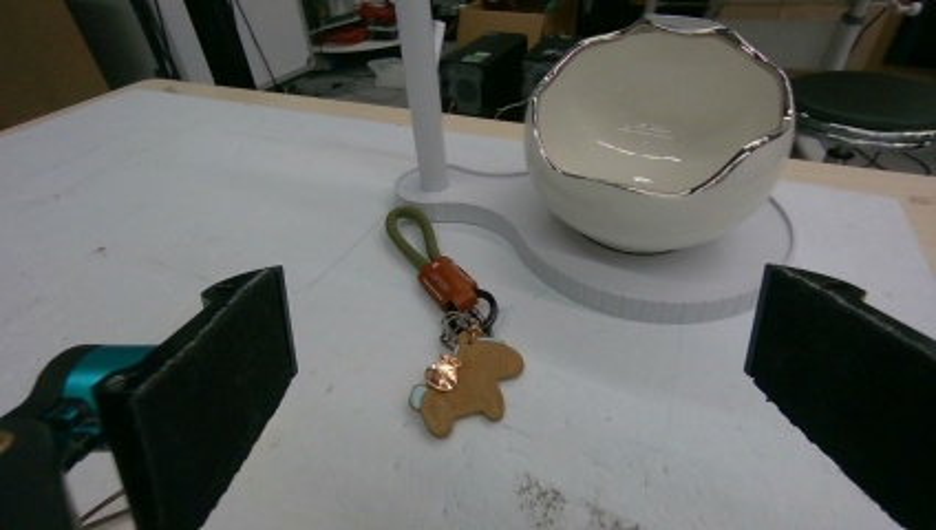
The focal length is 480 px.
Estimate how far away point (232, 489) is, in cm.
19.0
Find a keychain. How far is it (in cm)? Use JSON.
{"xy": [455, 391], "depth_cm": 21.7}
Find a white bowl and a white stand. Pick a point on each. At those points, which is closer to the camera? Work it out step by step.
White bowl: pixel (661, 109), depth: about 29.2 cm
White stand: pixel (689, 285), depth: about 24.9 cm
Compare the depths: 24.9 < 29.2
Closer to the camera: white stand
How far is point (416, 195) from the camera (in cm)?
33.2
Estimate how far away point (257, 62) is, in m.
2.299
